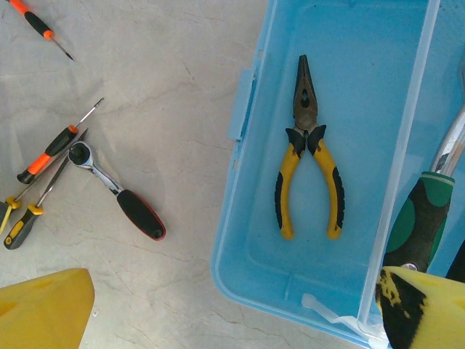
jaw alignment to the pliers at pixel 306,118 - Right 64 mm; up 8 mm
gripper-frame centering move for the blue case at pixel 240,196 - Right 6 mm; down 37 mm
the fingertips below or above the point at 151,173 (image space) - Below
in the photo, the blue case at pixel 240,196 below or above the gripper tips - Above
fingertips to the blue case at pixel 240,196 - 124 mm
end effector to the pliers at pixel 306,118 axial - 174 mm
